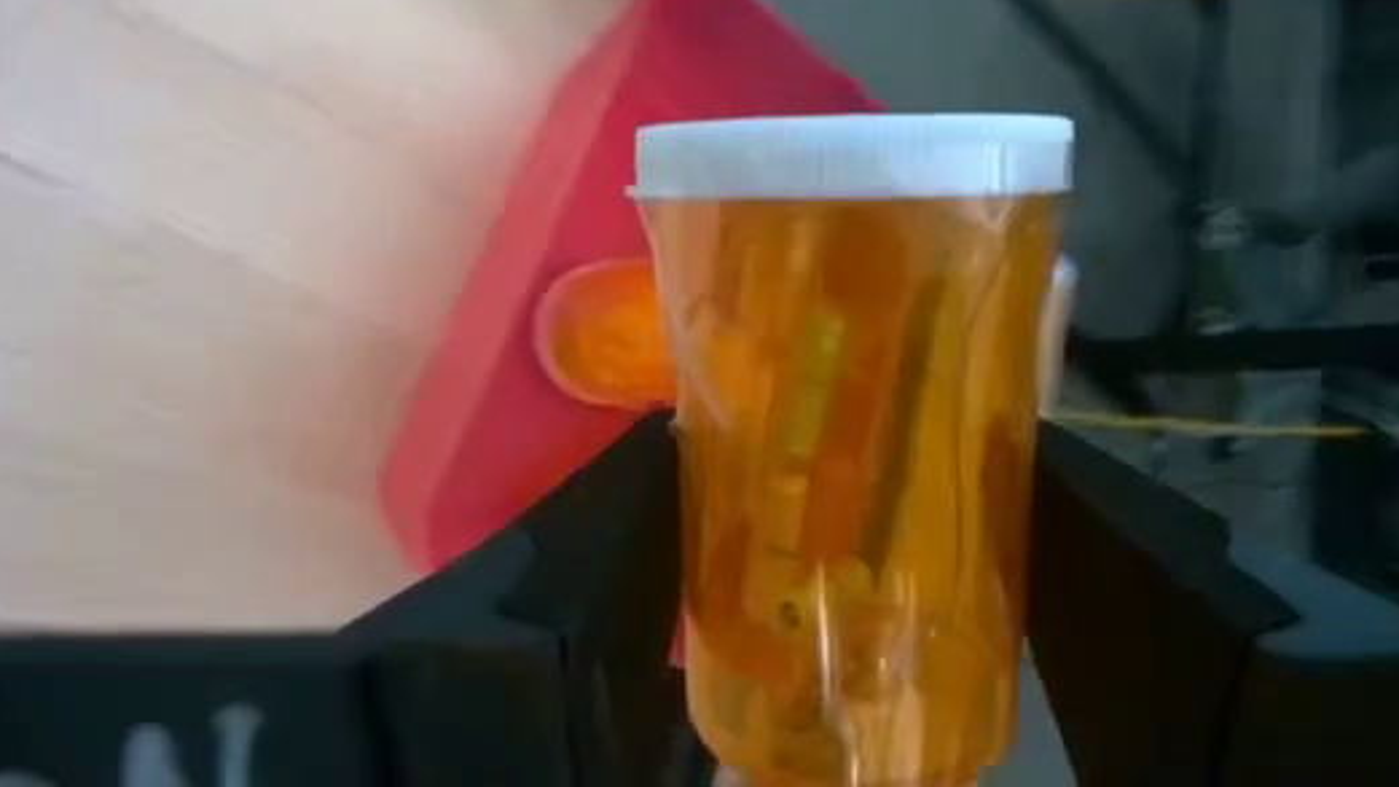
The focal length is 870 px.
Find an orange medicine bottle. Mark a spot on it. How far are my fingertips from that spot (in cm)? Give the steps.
Where the fingertips would meet: at (844, 449), depth ≈ 10.9 cm
Orange medicine bottle: at (849, 452), depth ≈ 8.0 cm
Forward = object depth − fingertip depth = 8.0 − 10.9 = -2.9 cm
Right of the fingertips ≈ -0.2 cm
Down from the fingertips ≈ -0.5 cm
Distance = √(forward² + right² + down²) = √((-2.9)² + (-0.2)² + (-0.5)²) = 2.9 cm
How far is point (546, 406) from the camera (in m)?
0.27
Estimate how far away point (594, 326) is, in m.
0.23
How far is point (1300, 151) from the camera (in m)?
2.86
